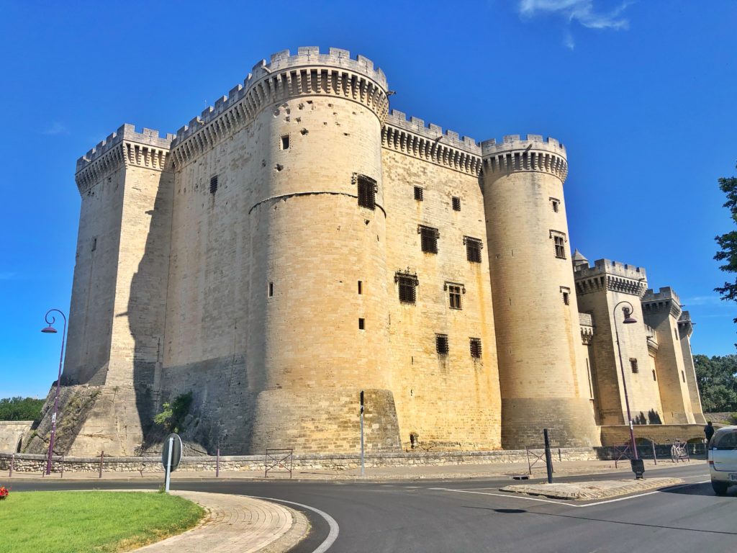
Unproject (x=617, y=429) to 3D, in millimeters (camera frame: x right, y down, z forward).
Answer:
(15844, 9745, 36906)

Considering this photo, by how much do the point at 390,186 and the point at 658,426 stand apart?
23.0 metres

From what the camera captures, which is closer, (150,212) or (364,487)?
(364,487)

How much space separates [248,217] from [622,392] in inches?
1131

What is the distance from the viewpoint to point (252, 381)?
82.7 feet

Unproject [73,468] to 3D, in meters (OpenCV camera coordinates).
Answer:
(-11.58, 7.52, 22.70)

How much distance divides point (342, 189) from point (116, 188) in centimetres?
1682

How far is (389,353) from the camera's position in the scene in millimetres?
27484

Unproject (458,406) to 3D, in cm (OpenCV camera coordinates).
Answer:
(488, 702, 3128)

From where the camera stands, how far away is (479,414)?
32.1m

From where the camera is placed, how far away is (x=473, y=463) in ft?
81.4

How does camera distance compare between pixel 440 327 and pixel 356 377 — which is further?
pixel 440 327

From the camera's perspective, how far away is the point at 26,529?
8.28 m

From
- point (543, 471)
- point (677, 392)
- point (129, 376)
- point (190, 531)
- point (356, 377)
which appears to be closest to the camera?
point (190, 531)

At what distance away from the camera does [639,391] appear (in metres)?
43.1

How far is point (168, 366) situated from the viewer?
106 ft

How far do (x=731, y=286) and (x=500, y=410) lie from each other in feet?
47.8

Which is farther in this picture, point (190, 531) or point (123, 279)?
point (123, 279)

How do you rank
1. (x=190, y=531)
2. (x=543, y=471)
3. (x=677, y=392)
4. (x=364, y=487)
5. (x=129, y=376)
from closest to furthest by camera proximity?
(x=190, y=531), (x=364, y=487), (x=543, y=471), (x=129, y=376), (x=677, y=392)

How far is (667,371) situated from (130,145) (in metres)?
44.9

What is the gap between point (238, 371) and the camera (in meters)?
27.1

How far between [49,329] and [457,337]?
803 inches

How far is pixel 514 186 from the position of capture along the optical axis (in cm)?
3634
